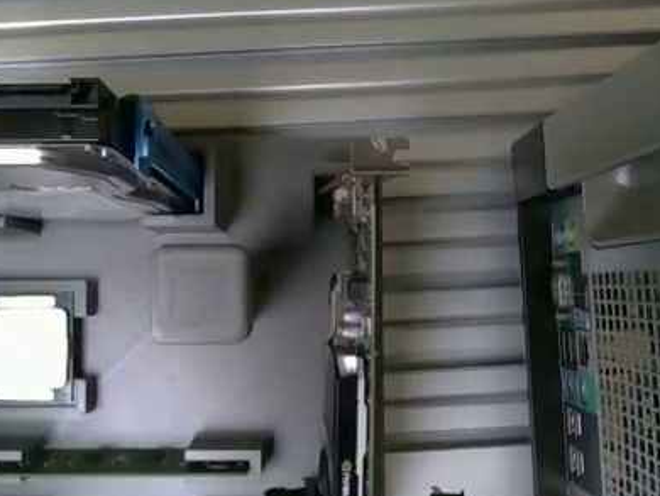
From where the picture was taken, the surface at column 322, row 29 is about 34.7 centimetres away.
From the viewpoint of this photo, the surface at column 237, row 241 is 33.2 centimetres away.
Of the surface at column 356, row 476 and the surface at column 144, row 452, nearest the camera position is the surface at column 356, row 476.
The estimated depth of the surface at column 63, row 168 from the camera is 19.5 centimetres.
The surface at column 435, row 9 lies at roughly 35.0 centimetres from the camera.
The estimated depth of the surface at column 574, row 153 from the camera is 25.9 centimetres.
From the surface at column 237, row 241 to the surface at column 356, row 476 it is 13.3 centimetres.
